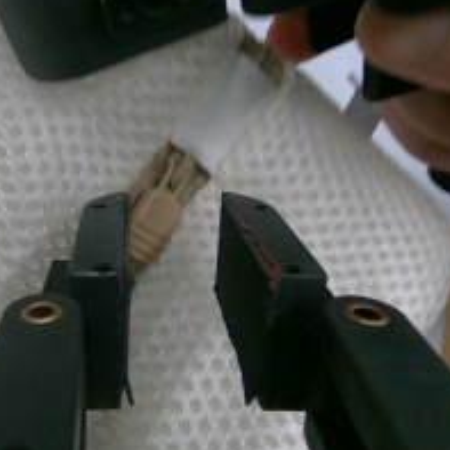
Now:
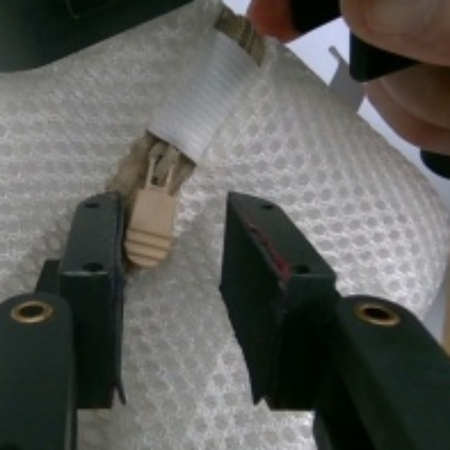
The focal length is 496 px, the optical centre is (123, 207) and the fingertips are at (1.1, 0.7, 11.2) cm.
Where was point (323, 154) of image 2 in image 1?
[333, 173]
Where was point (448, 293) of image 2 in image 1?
[448, 318]
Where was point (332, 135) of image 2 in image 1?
[342, 157]
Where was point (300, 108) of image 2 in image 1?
[313, 130]
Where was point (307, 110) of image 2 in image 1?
[320, 132]
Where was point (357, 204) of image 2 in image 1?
[365, 222]
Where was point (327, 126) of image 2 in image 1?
[339, 148]
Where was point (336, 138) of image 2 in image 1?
[347, 159]
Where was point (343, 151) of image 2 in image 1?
[353, 172]
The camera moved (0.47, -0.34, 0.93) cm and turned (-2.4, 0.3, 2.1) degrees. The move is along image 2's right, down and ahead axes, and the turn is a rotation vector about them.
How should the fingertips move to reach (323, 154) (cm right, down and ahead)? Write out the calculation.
Same point in image 1: (333, 173)
Lens distortion: small
With the camera's turn undone = (333, 173) rotated by (2.4, -0.3, -2.1) degrees = (329, 145)
Disparity in y = 145 - 154 = -9 px, too small to triangulate
Depth by eye ≈ 11.8 cm
Right of the camera = (x - centre x) × depth / focal length = (323 - 123) × 11.8 / 496 = 4.8 cm
Down from the camera = (y - centre y) × depth / focal length = (154 - 207) × 11.8 / 496 = -1.3 cm
From the fingertips = (right, down, depth) - fingertips = (4.8, -1.3, 11.8) - (1.1, 0.7, 11.2) = (3.7, -2.0, 0.6) cm
Would the fingertips close on that exact spot? maybe
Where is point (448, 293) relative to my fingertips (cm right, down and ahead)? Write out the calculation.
Same point in image 1: (448, 318)
Lens distortion: small
With the camera's turn undone = (448, 318) rotated by (2.4, -0.3, -2.1) degrees = (445, 284)
Disparity in y = 284 - 293 = -9 px, too small to triangulate
Depth by eye ≈ 18.4 cm
Right of the camera = (x - centre x) × depth / focal length = (448 - 123) × 18.4 / 496 = 12.1 cm
Down from the camera = (y - centre y) × depth / focal length = (293 - 207) × 18.4 / 496 = 3.2 cm
From the fingertips = (right, down, depth) - fingertips = (12.1, 3.2, 18.4) - (1.1, 0.7, 11.2) = (11.0, 2.5, 7.2) cm
Would the fingertips close on that exact spot? no
